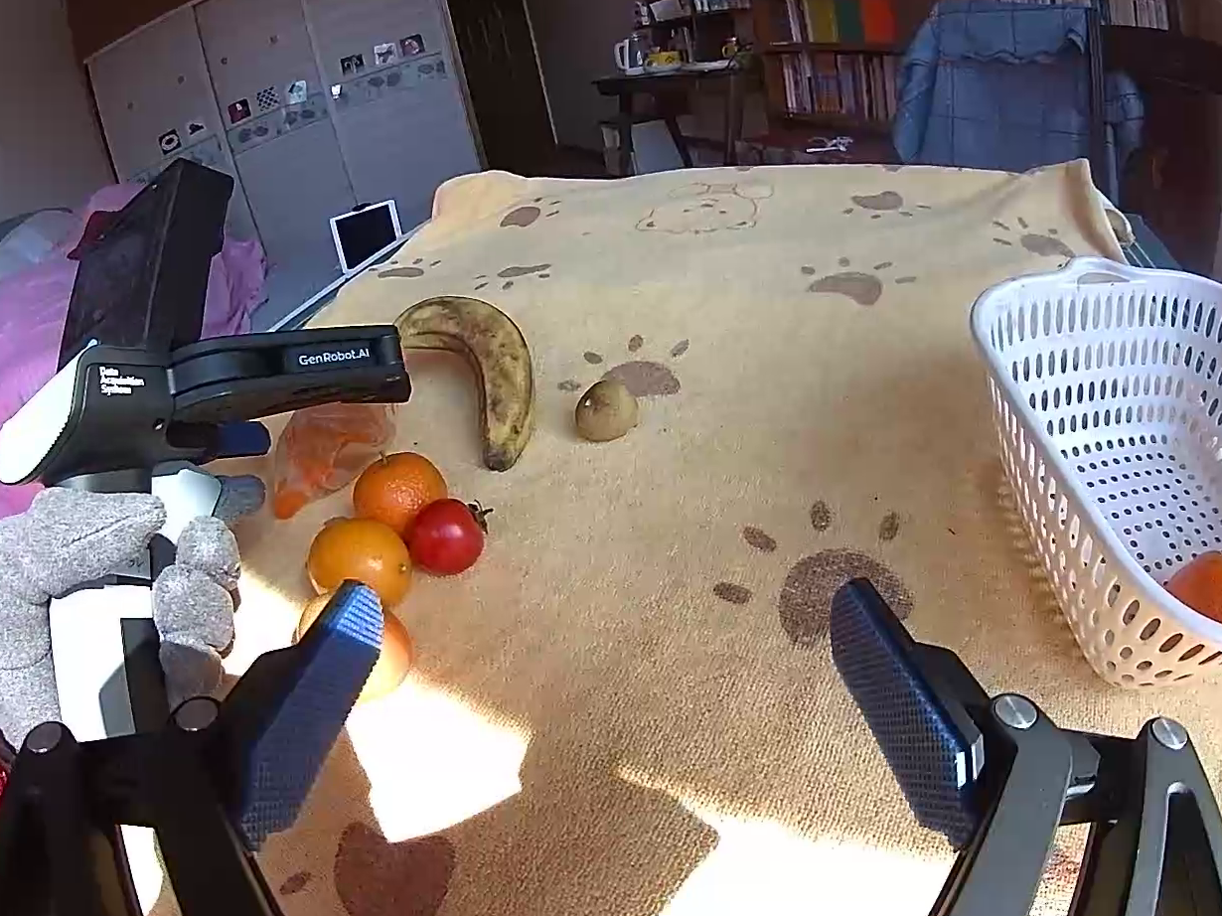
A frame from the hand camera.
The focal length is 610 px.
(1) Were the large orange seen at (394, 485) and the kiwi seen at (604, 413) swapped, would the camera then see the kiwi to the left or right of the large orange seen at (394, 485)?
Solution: left
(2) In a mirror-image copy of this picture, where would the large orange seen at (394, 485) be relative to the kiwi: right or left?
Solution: right
